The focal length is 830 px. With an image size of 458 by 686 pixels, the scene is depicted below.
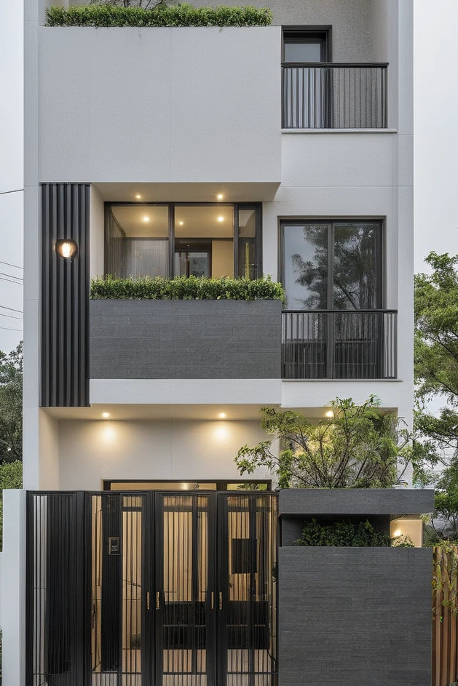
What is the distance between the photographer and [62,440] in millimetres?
13467

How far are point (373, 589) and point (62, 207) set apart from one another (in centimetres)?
686

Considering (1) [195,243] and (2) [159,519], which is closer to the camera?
(2) [159,519]

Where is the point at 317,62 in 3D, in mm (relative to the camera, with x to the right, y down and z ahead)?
(1523, -4854, 14121)

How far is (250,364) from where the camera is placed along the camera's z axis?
12.0 metres

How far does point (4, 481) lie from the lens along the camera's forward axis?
2004cm

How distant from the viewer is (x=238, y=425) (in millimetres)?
13512

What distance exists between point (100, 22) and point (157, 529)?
24.5 feet

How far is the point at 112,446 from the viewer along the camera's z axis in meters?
13.5

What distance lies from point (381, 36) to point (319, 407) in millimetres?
6242

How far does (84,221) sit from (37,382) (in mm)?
2469

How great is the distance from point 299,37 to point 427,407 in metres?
7.11

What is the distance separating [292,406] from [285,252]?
2.54 metres

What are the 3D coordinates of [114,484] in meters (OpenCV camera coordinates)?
(-1.84, 2.28, 13.62)

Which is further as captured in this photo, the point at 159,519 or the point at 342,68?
the point at 342,68

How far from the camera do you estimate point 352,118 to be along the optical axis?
43.9ft

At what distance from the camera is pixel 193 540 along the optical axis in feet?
34.7

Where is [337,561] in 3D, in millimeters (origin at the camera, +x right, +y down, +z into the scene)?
(1288, 2593, 10077)

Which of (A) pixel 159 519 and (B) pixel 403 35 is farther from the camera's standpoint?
(B) pixel 403 35

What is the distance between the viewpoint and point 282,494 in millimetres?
10240

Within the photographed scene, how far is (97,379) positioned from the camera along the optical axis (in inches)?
474
